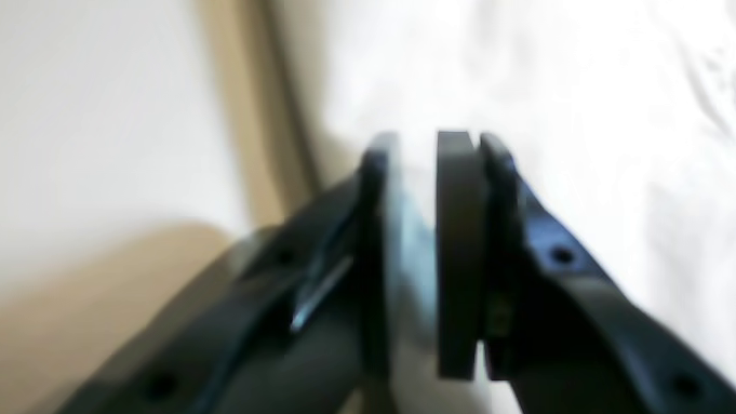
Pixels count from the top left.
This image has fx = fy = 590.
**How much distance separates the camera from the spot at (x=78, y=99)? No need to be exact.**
Approximately 114 mm.

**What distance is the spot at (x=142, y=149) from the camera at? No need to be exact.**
Approximately 120 mm.

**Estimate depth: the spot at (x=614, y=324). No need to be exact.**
Approximately 67 mm.

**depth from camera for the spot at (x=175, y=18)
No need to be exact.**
Approximately 129 mm.

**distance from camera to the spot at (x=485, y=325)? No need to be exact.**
Approximately 103 mm.

